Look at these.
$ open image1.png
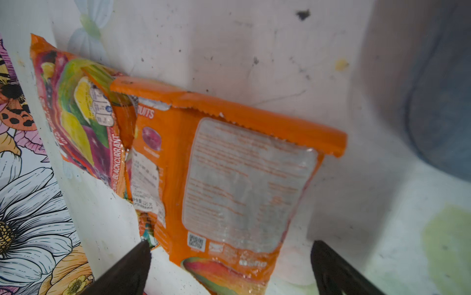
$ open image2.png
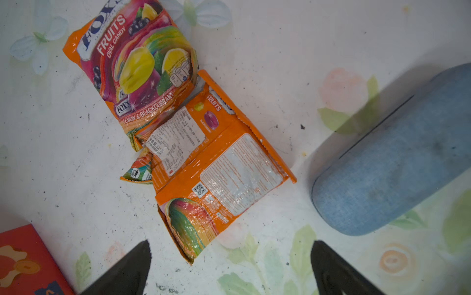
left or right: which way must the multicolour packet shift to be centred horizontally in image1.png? right
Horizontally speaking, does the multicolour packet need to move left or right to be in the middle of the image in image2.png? right
